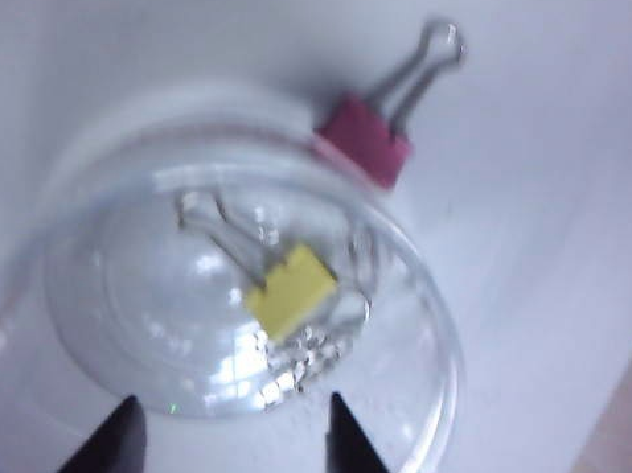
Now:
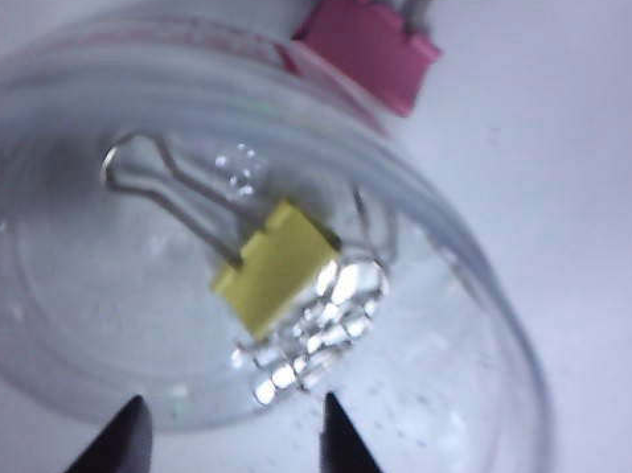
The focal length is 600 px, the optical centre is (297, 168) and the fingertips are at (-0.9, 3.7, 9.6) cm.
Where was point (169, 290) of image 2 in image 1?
[212, 303]
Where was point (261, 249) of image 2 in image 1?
[280, 275]
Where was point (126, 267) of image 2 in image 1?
[183, 285]
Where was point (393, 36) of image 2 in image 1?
[383, 135]
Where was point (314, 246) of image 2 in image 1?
[318, 277]
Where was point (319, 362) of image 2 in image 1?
[315, 371]
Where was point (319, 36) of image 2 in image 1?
[333, 133]
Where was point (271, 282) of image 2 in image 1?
[286, 302]
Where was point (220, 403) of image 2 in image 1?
[236, 398]
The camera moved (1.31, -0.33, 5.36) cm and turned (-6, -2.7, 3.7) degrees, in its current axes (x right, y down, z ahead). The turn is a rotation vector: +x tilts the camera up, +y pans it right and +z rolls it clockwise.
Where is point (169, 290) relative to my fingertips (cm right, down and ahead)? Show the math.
In image 1: (212, 303)
Lens distortion: small
With the camera's turn undone = (212, 303) rotated by (6, 2.7, -3.7) degrees = (249, 242)
Parallax in x = 249 - 169 = 80 px
Pixels from centre = 249 - 297 = -48 px
Depth = (focal length · move right - pixels from centre · move ahead) / parallax = (600 · 1.31 - (-48) · 5.36) / 80 = (786 - (-257.28)) / 80 = 1043.28 / 80 = 13.0 cm
Right of the camera = (x - centre x) · depth / focal length = (169 - 297) · 13.0 / 600 = -2.8 cm
Down from the camera = (y - centre y) · depth / focal length = (290 - 168) · 13.0 / 600 = 2.6 cm
From the fingertips = (right, down, depth) - fingertips = (-2.8, 2.6, 13.0) - (-0.9, 3.7, 9.6) = (-1.9, -1.1, 3.4) cm
Is that point where the fingertips would close? no
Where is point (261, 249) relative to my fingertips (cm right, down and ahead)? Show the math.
In image 1: (280, 275)
Lens distortion: small
With the camera's turn undone = (280, 275) rotated by (6, 2.7, -3.7) degrees = (313, 211)
Parallax in x = 313 - 261 = 52 px
Pixels from centre = 313 - 297 = 16 px
Depth = (focal length · move right - pixels from centre · move ahead) / parallax = (600 · 1.31 - 16 · 5.36) / 52 = (786 - 85.76) / 52 = 700.24 / 52 = 13.5 cm
Right of the camera = (x - centre x) · depth / focal length = (261 - 297) · 13.5 / 600 = -0.8 cm
Down from the camera = (y - centre y) · depth / focal length = (249 - 168) · 13.5 / 600 = 1.8 cm
From the fingertips = (right, down, depth) - fingertips = (-0.8, 1.8, 13.5) - (-0.9, 3.7, 9.6) = (0.1, -1.9, 3.9) cm
Is that point where the fingertips would close? no
